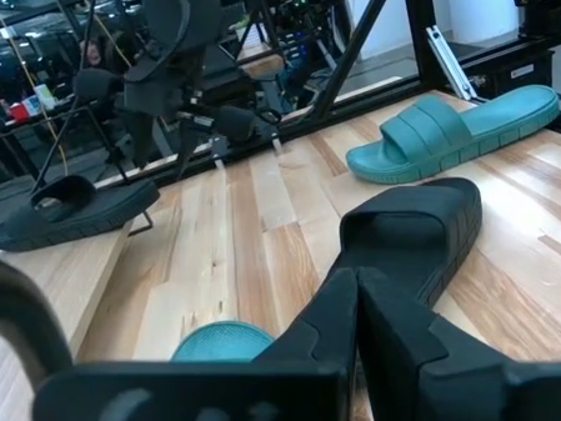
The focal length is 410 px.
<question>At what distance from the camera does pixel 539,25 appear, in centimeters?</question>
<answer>73.0 cm</answer>
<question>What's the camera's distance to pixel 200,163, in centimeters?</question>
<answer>74.8 cm</answer>
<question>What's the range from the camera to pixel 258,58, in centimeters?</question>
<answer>208.7 cm</answer>
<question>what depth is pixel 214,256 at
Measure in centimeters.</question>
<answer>47.0 cm</answer>
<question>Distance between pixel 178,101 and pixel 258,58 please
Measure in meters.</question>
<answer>1.795 m</answer>
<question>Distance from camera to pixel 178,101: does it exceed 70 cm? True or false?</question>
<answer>False</answer>
